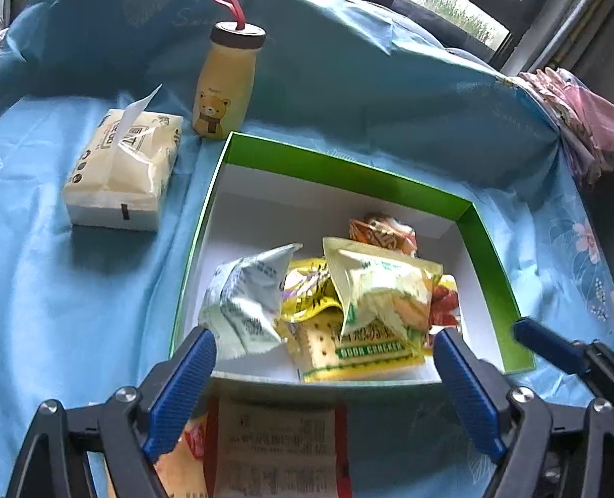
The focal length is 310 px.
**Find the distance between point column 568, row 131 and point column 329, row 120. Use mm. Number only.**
617

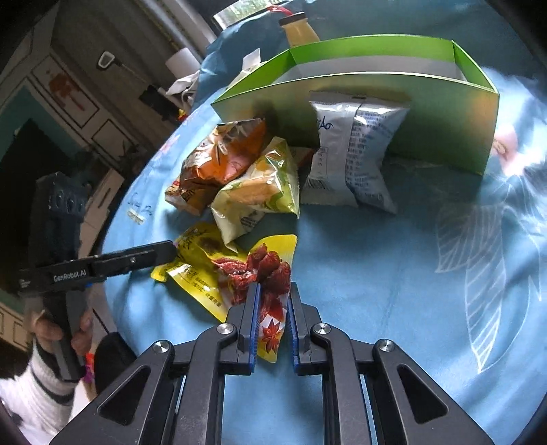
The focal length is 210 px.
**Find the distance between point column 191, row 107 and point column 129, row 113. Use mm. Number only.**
1718

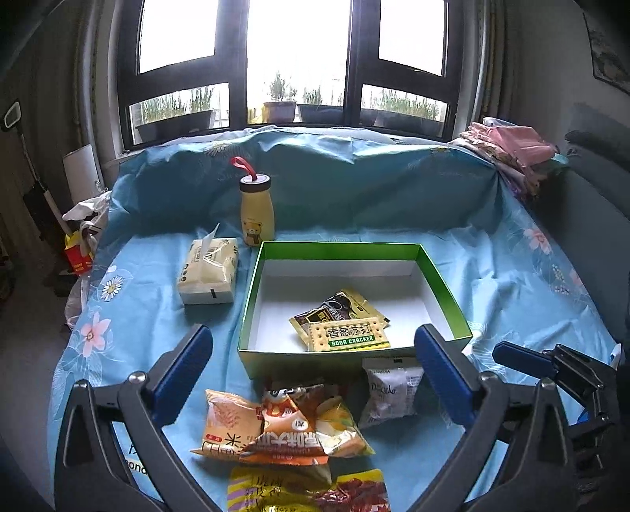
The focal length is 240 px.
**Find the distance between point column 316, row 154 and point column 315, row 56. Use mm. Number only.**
848

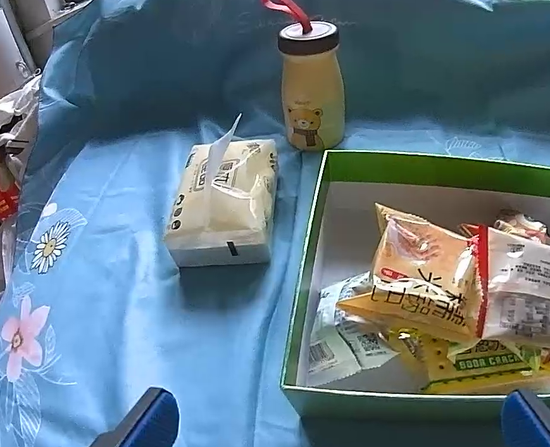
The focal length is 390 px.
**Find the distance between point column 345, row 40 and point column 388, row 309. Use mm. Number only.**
372

